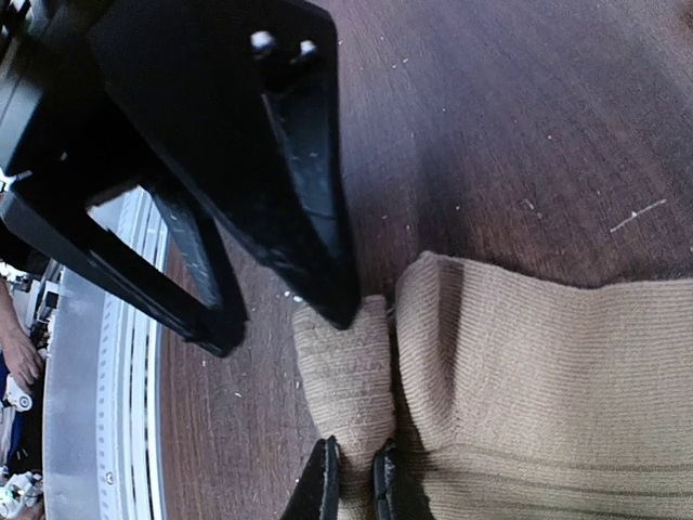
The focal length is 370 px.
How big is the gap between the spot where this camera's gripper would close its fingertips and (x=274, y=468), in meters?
0.05

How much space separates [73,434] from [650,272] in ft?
1.61

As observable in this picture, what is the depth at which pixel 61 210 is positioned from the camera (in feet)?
0.22

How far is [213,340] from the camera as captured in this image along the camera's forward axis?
9.8 cm

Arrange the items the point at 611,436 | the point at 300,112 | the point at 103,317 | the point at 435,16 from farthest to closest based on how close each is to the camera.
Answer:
1. the point at 103,317
2. the point at 435,16
3. the point at 300,112
4. the point at 611,436

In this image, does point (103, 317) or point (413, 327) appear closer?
point (413, 327)

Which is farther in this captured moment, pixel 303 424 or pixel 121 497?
pixel 121 497

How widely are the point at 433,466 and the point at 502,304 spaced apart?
4.6cm

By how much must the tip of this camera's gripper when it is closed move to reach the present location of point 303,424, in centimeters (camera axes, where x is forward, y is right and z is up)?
(2.8, -1.9, -0.4)

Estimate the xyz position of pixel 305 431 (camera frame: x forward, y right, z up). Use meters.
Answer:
(0.118, -0.016, -0.061)

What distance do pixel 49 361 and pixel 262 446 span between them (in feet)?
2.09

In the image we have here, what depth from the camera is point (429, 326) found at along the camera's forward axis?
0.09m

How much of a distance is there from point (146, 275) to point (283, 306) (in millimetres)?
65

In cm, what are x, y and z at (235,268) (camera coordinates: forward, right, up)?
(17.3, -5.6, -0.5)

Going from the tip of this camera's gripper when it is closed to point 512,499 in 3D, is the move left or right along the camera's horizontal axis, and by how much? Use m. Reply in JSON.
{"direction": "right", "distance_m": 0.038}

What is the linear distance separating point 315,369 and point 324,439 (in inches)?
0.75

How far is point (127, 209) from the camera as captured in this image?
0.33 m

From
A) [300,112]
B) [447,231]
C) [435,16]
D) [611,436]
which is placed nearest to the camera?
[611,436]

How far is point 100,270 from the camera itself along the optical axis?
7.6 centimetres

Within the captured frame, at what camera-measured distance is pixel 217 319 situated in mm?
102

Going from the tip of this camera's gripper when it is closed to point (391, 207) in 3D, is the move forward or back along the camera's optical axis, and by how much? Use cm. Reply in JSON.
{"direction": "forward", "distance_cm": 3.3}

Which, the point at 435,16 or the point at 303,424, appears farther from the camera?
the point at 435,16

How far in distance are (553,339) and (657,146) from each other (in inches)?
2.42

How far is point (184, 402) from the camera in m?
0.17

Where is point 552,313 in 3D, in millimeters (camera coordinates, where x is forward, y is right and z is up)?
(80, 49, -14)

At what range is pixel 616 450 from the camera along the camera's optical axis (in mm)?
60

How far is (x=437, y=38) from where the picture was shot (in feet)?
0.45
